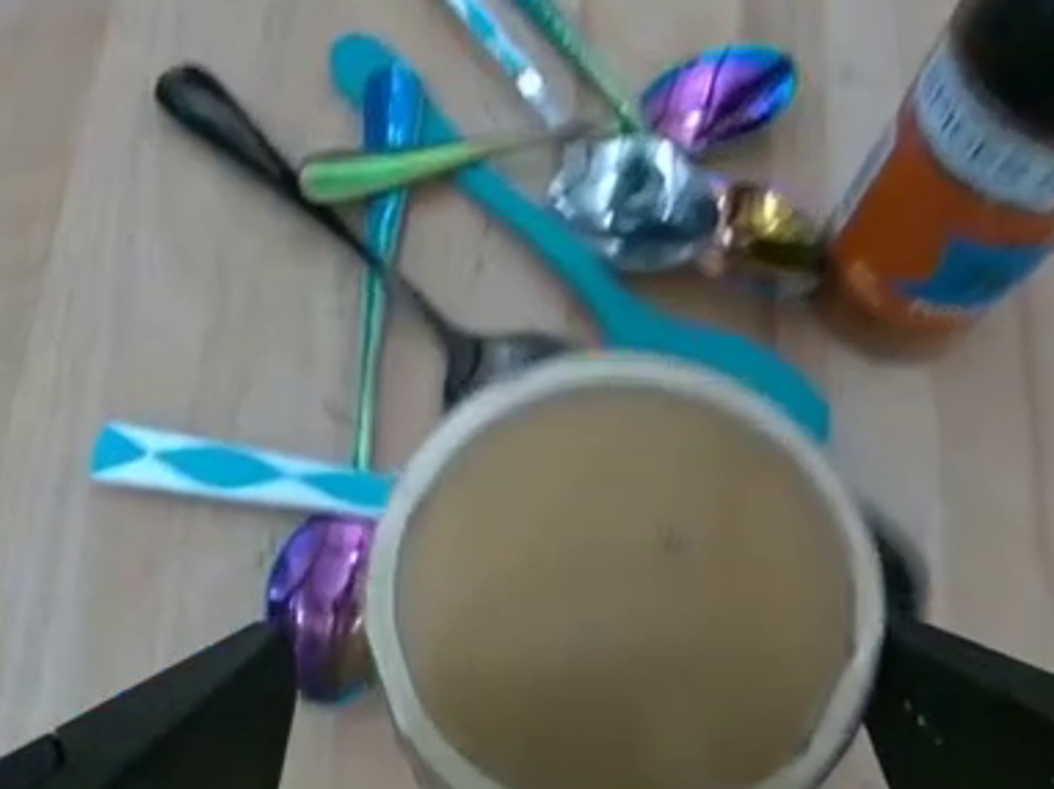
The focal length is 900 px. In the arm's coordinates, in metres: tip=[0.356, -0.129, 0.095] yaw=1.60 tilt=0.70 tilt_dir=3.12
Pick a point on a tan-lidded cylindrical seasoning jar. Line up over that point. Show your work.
Tan-lidded cylindrical seasoning jar: at (622, 597)
Going straight down, the gripper lands at: (567, 644)
Gap right in the picture ≈ 0.005 m
Gap up in the picture ≈ 0.003 m
Picture right, in the arm's axes = (cos(yaw), sin(yaw)) = (cos(1.60), sin(1.60)) = (-0.029, 1.000)
Picture up, in the arm's axes = (-sin(yaw), cos(yaw)) = (-1.000, -0.029)
Move = gap right × picture right + gap up × picture up = 0.005 × (-0.029, 1.000) + 0.003 × (-1.000, -0.029) = (-0.003, 0.005) m
Goal = tip + move = (0.356, -0.129) + (-0.003, 0.005) = (0.353, -0.124) m
Length of the move = √((-0.003)² + 0.005²) = 0.006 m
Already lined up (within 0.02 m)? 0.006 < 0.02, so yes
